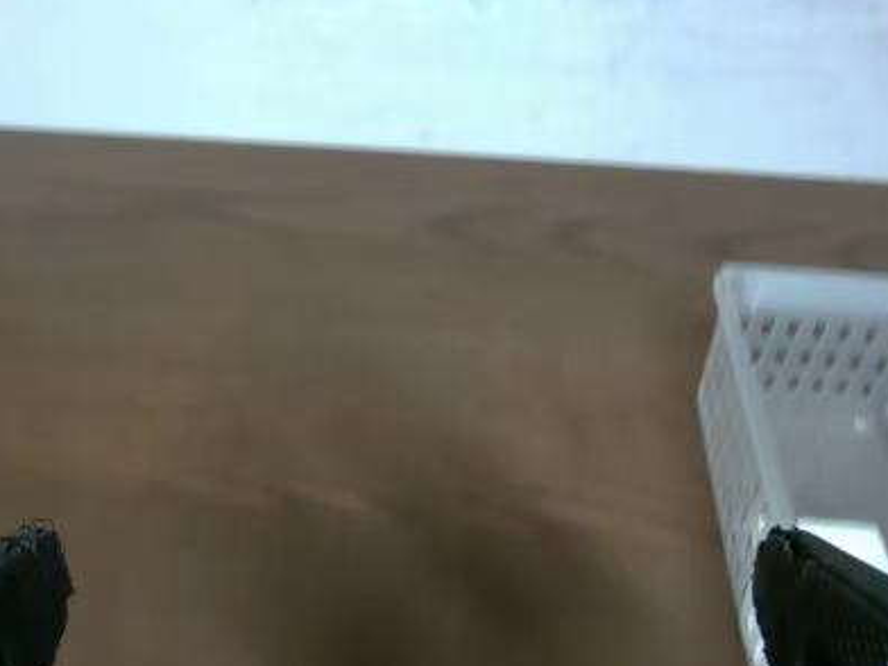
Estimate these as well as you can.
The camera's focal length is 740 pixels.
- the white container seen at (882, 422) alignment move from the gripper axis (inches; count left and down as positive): (-10.6, 6.5)
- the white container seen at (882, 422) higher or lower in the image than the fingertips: higher
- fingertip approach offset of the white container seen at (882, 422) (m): 0.271
